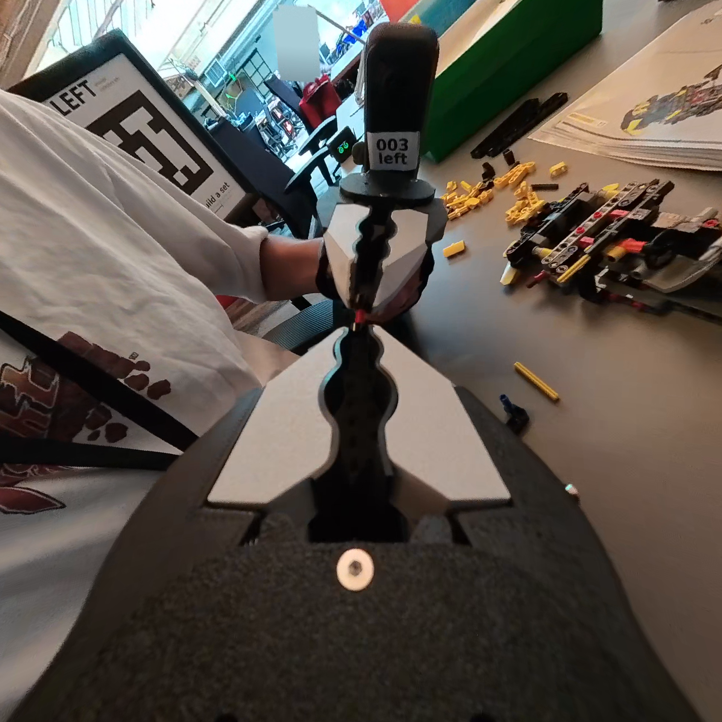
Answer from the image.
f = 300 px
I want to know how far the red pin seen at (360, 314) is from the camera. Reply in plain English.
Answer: The depth is 6.0 inches.
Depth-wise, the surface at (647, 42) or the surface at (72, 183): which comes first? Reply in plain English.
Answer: Pretty sure it's the surface at (72, 183).
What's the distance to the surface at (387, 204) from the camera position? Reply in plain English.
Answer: It's 8.6 inches away.
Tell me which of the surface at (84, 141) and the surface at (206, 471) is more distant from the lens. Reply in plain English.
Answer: The surface at (84, 141).
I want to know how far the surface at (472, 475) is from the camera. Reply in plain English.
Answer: Roughly 2.7 inches.
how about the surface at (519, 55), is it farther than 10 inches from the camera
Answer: yes
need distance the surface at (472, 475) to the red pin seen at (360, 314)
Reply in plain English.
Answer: 3.9 inches or so.
